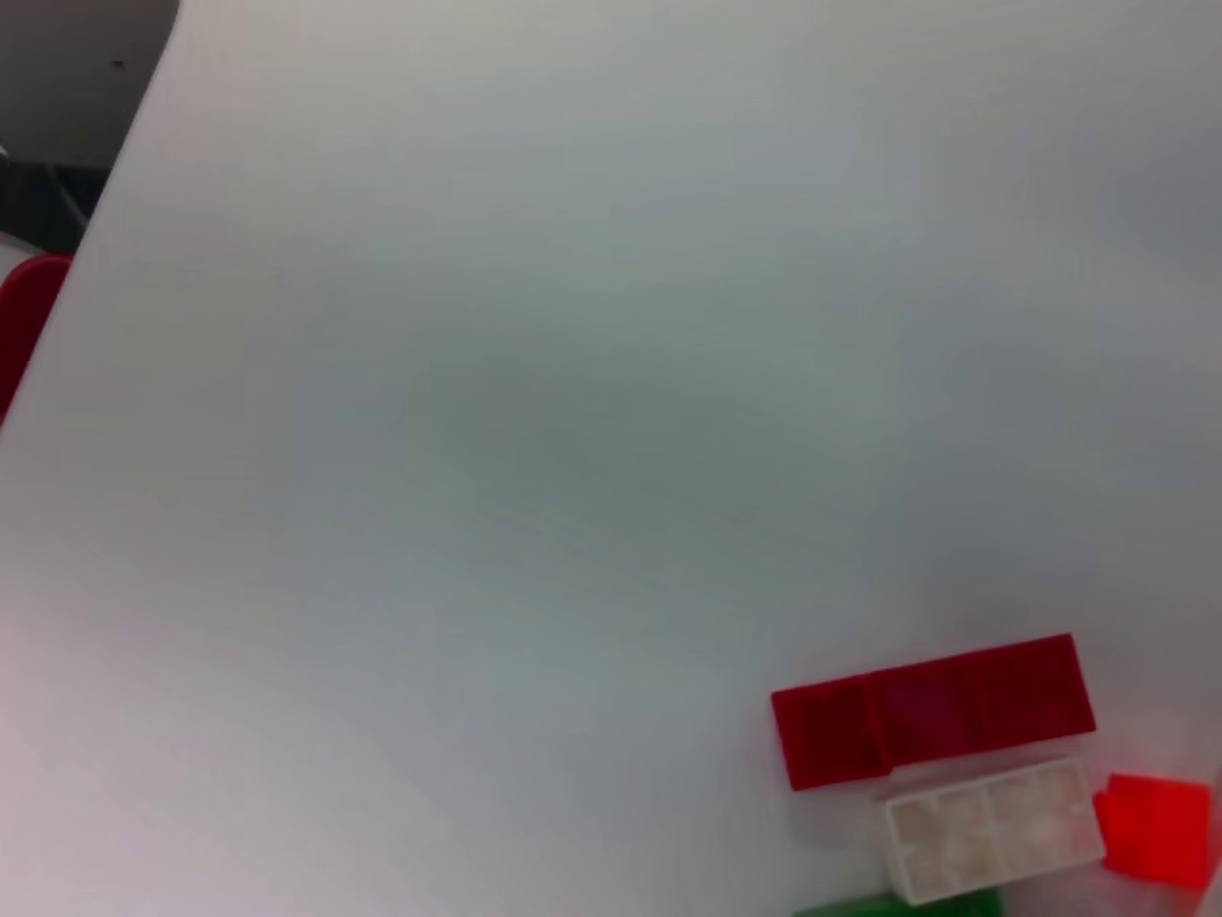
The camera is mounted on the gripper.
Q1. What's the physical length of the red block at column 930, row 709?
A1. ~5.0 cm.

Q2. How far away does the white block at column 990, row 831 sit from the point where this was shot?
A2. ~18.3 cm.

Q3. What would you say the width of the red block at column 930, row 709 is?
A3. ~1.6 cm.

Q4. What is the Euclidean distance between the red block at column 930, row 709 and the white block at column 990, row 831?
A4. ~2.0 cm.

